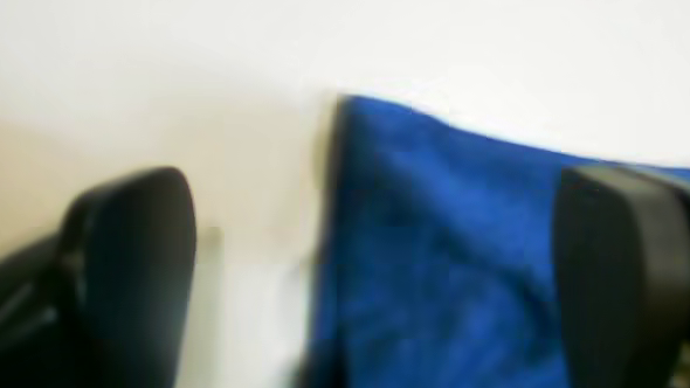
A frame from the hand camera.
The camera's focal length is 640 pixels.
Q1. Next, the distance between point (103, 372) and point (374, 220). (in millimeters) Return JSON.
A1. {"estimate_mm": 81}

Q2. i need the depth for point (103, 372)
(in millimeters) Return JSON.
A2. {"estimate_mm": 82}

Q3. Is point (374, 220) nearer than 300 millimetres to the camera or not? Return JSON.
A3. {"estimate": true}

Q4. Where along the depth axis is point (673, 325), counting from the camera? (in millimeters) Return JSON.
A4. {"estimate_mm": 73}

